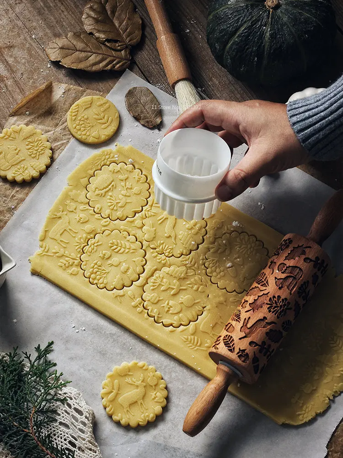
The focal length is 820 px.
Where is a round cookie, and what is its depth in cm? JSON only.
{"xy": [134, 394], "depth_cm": 71.5}
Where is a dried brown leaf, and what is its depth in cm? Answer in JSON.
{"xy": [86, 53], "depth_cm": 81.7}
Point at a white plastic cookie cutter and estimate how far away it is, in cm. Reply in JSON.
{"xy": [190, 172], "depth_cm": 72.4}
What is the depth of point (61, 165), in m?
0.787
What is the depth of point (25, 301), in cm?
74.4
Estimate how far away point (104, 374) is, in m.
0.724
